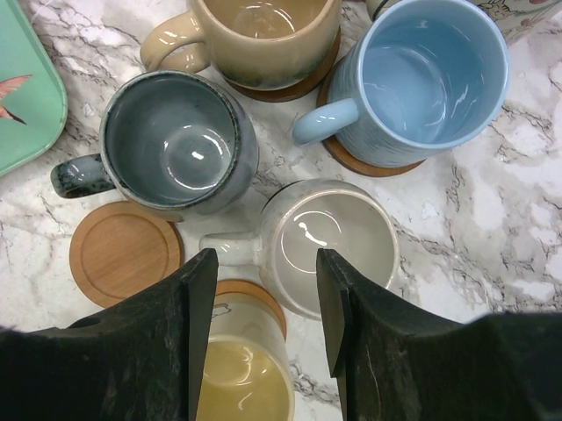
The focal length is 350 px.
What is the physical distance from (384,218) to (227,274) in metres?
0.145

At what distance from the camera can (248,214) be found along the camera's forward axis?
29.0 centimetres

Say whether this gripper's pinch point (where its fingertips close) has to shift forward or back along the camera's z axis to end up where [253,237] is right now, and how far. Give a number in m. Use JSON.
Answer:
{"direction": "forward", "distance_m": 0.065}

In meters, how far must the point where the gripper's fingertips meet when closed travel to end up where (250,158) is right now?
0.086

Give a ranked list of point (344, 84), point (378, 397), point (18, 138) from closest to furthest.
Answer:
1. point (378, 397)
2. point (344, 84)
3. point (18, 138)

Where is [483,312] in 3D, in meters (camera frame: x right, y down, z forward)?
(0.179, 0.090, 0.306)

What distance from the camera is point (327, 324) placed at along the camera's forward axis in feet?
0.391

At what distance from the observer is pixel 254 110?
11.37 inches

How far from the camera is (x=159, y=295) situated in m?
0.093

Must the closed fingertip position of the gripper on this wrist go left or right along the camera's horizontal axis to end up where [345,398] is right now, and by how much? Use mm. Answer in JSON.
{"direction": "right", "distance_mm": 23}

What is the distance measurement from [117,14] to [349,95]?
0.683ft

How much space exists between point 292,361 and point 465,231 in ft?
0.622

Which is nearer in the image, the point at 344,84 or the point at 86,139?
the point at 344,84

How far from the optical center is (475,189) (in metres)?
0.303

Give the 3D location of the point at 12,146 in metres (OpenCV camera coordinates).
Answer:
(-0.215, -0.053, 0.272)

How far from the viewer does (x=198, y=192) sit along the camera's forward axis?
0.273m

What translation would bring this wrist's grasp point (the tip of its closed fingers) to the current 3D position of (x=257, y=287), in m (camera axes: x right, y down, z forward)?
(-0.014, 0.044, 0.139)

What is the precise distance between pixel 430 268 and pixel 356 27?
218mm

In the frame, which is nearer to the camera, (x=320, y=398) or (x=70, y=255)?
(x=70, y=255)

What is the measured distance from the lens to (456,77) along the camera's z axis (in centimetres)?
25.0

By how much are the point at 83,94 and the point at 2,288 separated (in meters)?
0.171

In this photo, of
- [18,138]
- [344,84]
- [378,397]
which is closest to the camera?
[378,397]

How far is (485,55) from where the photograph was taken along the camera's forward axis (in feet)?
0.696

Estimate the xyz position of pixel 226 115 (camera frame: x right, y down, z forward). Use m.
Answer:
(-0.032, -0.056, 0.199)

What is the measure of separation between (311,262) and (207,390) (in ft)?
0.417

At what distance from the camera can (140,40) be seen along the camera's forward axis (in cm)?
28.1

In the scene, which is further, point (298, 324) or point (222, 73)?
point (298, 324)
